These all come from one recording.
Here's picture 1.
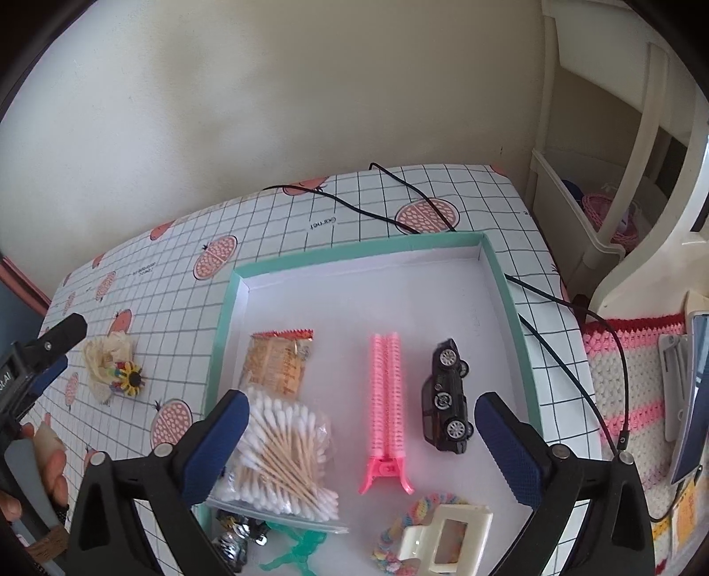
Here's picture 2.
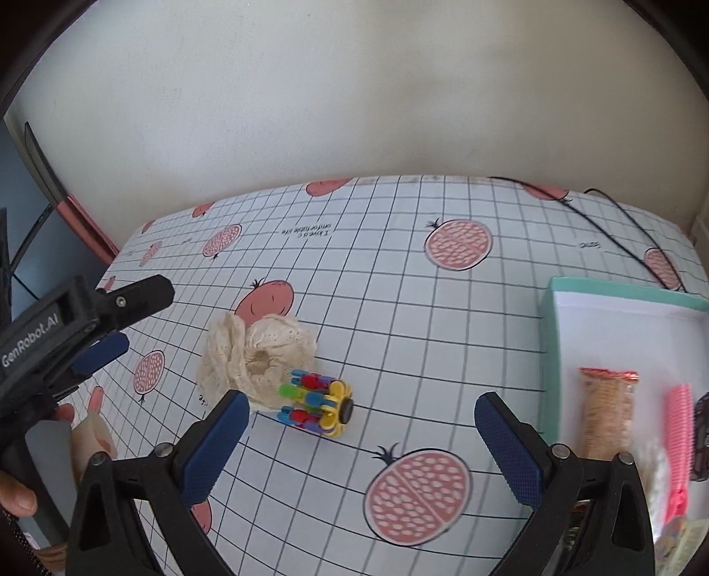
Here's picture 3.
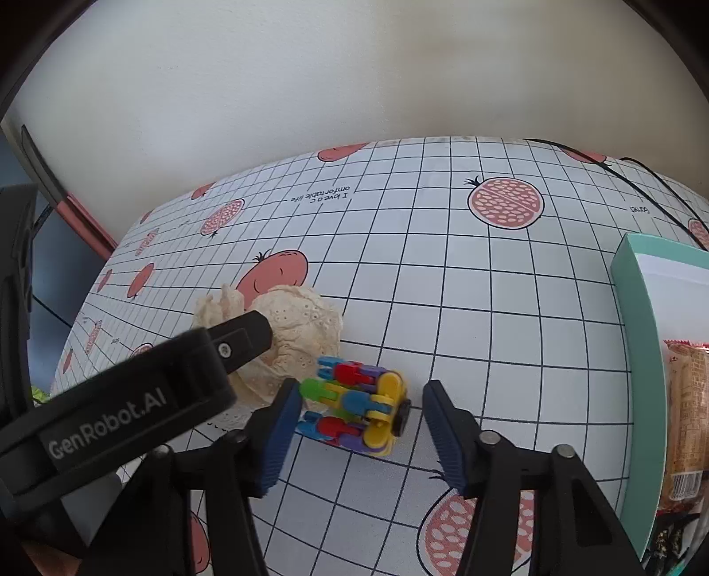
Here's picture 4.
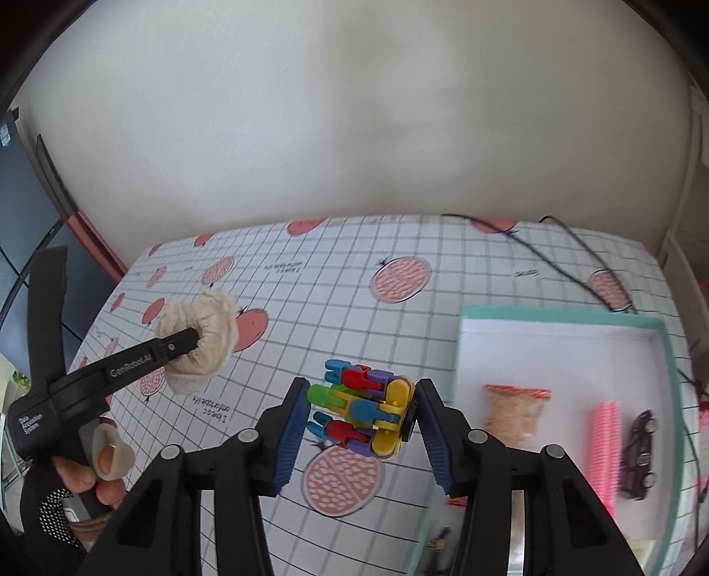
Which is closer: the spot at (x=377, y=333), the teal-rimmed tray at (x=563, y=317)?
teal-rimmed tray at (x=563, y=317)
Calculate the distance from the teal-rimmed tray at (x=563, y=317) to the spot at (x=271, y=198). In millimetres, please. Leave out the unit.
537
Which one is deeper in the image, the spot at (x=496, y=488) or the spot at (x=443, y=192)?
spot at (x=443, y=192)
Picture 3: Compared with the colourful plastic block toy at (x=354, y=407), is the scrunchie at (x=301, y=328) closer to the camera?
Nope.
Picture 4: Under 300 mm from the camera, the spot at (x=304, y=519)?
Yep.
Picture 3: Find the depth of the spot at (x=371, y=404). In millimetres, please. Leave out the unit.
97
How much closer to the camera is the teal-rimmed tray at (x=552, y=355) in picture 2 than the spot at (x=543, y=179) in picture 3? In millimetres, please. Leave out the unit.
35
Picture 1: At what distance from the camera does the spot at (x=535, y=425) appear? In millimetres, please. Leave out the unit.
133
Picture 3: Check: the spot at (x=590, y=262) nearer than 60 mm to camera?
Nope.
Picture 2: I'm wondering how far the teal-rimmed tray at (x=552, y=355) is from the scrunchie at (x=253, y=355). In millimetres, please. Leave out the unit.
212
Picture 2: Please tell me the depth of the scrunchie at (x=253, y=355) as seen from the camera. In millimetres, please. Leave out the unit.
193
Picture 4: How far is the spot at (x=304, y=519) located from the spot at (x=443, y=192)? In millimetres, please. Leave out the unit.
459
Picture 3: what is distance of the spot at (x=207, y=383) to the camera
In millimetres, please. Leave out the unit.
52
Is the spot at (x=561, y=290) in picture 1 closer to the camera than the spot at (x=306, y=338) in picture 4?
Yep.
